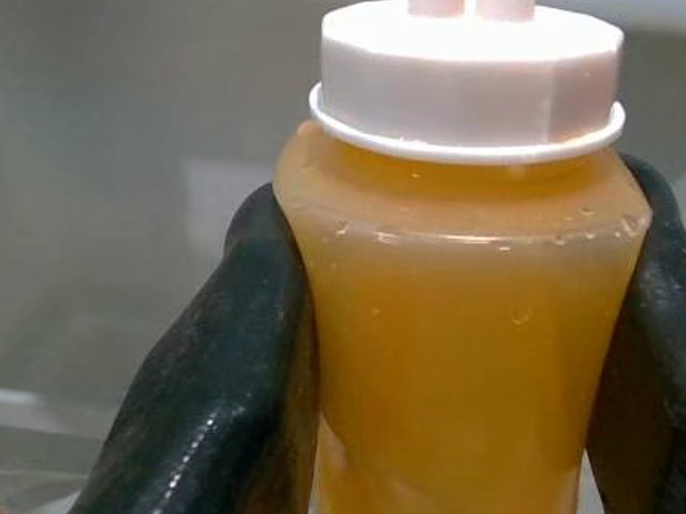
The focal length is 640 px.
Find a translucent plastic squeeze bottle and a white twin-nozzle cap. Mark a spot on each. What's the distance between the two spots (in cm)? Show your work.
Translucent plastic squeeze bottle: at (467, 215), depth ≈ 6.1 cm
White twin-nozzle cap: at (498, 77), depth ≈ 6.0 cm
Gap across the image ≈ 1.3 cm
Depth gap = 6.1 - 6.0 = 0.1 cm
Straight-line distance = √(gap across the image² + depth gap²) = √(1.3² + 0.1²) = 1.3 cm
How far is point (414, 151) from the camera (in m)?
0.06
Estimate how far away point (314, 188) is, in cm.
6.8
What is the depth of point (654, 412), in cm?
6.0
